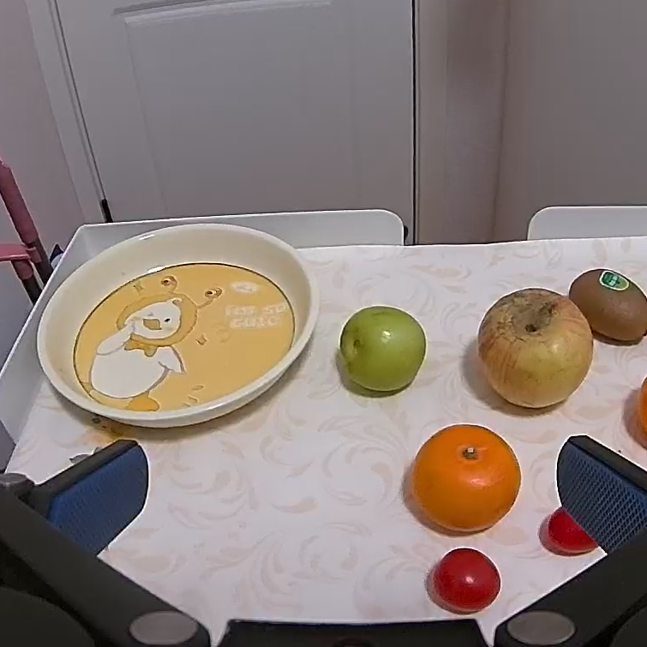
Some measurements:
Carrying the green apple located at x=383, y=345 to the kiwi means a horizontal move to the right in the frame.
In order to be centred horizontally, the cream oval dish located at x=182, y=321 would have to be shifted to the right.
The cream oval dish located at x=182, y=321, as compared with the large yellowish apple located at x=535, y=345, is found further to the left in the image.
